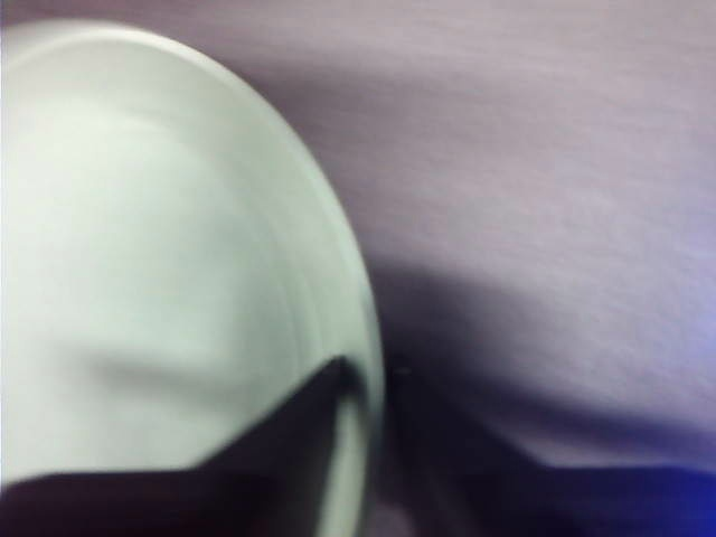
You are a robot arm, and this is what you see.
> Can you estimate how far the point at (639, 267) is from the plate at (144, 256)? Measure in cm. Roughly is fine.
13cm
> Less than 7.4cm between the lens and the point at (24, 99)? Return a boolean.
false
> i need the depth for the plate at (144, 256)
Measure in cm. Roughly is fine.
15cm
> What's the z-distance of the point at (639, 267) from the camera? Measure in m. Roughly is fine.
0.12m
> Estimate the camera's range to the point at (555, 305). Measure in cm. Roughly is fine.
12cm
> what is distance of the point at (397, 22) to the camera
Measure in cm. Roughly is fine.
14cm
